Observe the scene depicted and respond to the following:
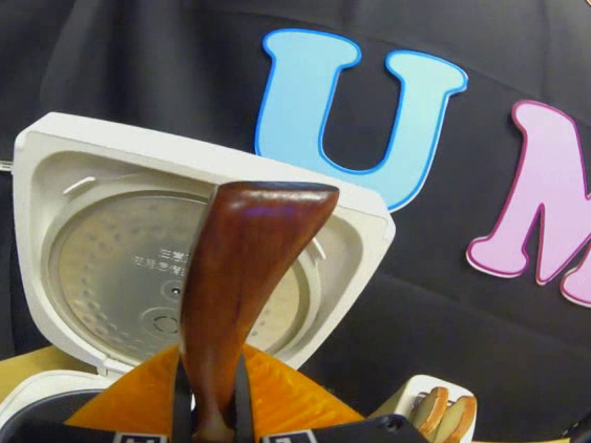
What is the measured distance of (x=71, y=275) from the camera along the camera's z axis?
193 millimetres

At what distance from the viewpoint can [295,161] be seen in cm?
53.8

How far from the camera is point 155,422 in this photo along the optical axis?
75 millimetres

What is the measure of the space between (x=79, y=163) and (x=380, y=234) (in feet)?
0.583

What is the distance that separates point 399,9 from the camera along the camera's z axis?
1.501 feet

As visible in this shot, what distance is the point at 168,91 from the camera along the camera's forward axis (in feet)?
1.741

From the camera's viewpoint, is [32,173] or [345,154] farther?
[345,154]

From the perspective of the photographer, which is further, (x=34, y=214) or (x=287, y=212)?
(x=34, y=214)

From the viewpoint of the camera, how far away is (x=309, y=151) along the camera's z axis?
53.2 centimetres

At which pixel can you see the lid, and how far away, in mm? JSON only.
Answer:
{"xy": [124, 257], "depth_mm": 191}

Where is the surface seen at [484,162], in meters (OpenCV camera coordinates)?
(0.306, -0.093, 0.465)

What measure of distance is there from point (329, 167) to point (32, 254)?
0.441m

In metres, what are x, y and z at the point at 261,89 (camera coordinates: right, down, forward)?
(-0.049, -0.255, 0.535)

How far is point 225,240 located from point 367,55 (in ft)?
1.770

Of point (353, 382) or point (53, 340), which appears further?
point (353, 382)

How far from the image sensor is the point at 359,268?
0.205m

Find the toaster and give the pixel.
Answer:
[439, 417]

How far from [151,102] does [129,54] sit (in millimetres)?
129

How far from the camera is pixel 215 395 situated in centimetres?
9.5
